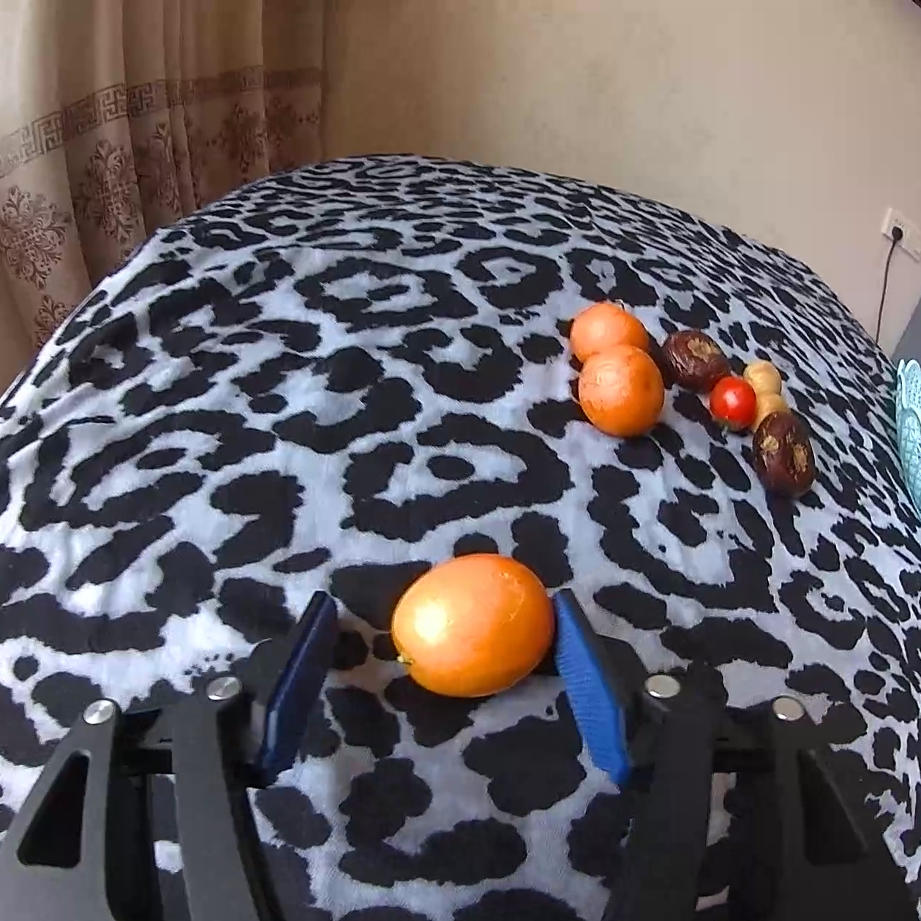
> Width of the orange at (474, 625) please. Use a full sentence.
To grasp the orange at (474, 625), the gripper must open about 39mm.
> Depth-wise, the small red tomato at (734, 397) or the orange at (474, 625): which comes first? Use a full sentence.
Comparing the small red tomato at (734, 397) with the orange at (474, 625), the nearer to the camera is the orange.
> Where along the depth axis is the dark fruit at (783, 453), counting from the camera? Use a full sentence.
The depth of the dark fruit at (783, 453) is 166mm.
